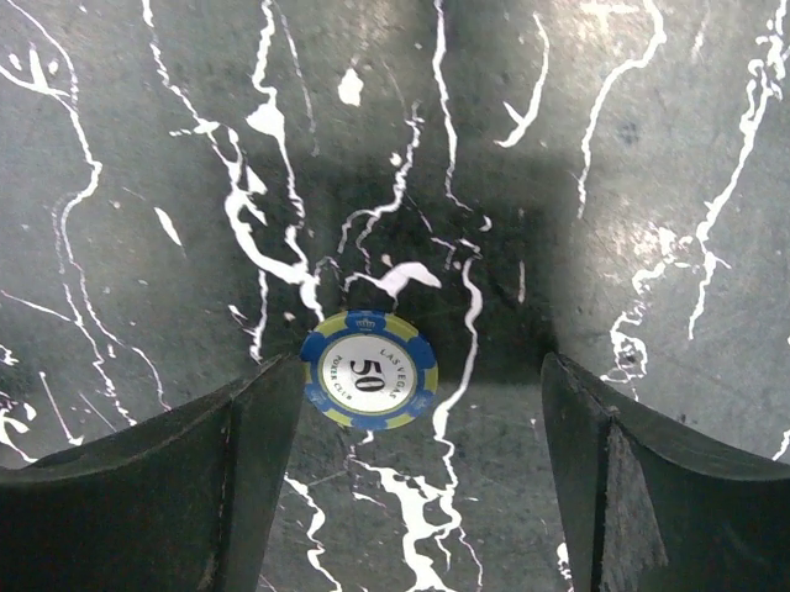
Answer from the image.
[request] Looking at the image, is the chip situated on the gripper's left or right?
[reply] left
